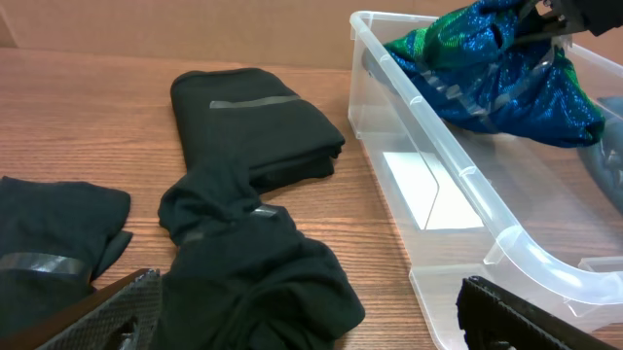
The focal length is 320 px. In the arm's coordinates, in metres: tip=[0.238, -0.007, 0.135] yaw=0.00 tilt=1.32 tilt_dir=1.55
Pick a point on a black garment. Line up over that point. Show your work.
Black garment: at (277, 134)
Where the gripper would land: below the picture
Gap right in the picture ≈ -0.028 m
Gap up in the picture ≈ 0.228 m
Picture right, in the arm's axes = (cos(yaw), sin(yaw)) = (cos(0.00), sin(0.00)) = (1.000, 0.000)
Picture up, in the arm's axes = (-sin(yaw), cos(yaw)) = (0.000, 1.000)
Move = gap right × picture right + gap up × picture up = -0.028 × (1.000, 0.000) + 0.228 × (0.000, 1.000) = (-0.028, 0.228) m
New position = tip + move = (0.238, -0.007) + (-0.028, 0.228) = (0.210, 0.221) m
Distance to move = √((-0.028)² + 0.228²) = 0.230 m
Lined up already (within 0.02 m)? 0.230 ≥ 0.02, so no
